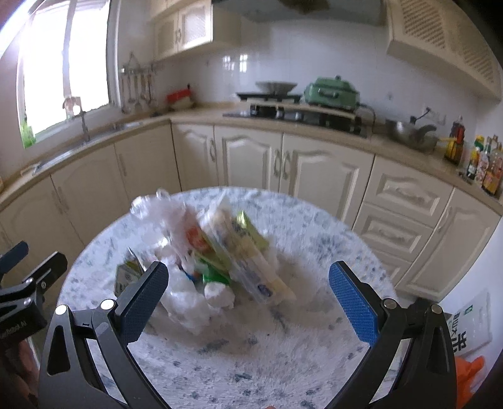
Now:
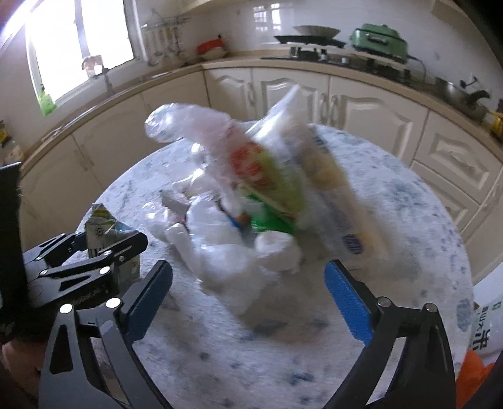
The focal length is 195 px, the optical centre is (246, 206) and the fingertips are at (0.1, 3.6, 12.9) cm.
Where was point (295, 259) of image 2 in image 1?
[231, 299]
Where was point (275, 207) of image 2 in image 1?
[216, 266]
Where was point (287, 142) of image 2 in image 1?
[217, 232]
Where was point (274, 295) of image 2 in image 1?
[219, 323]
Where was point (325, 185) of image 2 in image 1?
[242, 256]
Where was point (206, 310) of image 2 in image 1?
[175, 333]
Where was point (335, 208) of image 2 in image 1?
[249, 269]
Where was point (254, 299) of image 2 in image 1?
[205, 325]
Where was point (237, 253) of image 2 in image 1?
[192, 296]
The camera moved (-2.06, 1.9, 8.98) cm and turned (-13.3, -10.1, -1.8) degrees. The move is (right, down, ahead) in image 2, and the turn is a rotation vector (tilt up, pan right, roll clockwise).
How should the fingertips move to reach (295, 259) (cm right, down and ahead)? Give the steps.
Match in image 1: (231, 299)
Lens distortion: too large to triangulate
Estimated depth ≈ 14.4 cm
Right of the camera ≈ 3.8 cm
Down from the camera ≈ 4.1 cm
From the fingertips = (right, down, depth) - fingertips = (3.8, 4.1, 14.4) - (0.1, 3.6, 12.9) = (3.7, 0.5, 1.5) cm
Between the fingers? maybe
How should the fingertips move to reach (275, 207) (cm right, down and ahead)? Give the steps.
Match in image 1: (216, 266)
Lens distortion: too large to triangulate
Estimated depth ≈ 15.0 cm
Right of the camera = (x - centre x) · depth / focal length = (275 - 246) · 15.0 / 195 = 2.2 cm
Down from the camera = (y - centre y) · depth / focal length = (207 - 206) · 15.0 / 195 = 0.1 cm
From the fingertips = (right, down, depth) - fingertips = (2.2, 0.1, 15.0) - (0.1, 3.6, 12.9) = (2.1, -3.5, 2.1) cm
Between the fingers? no
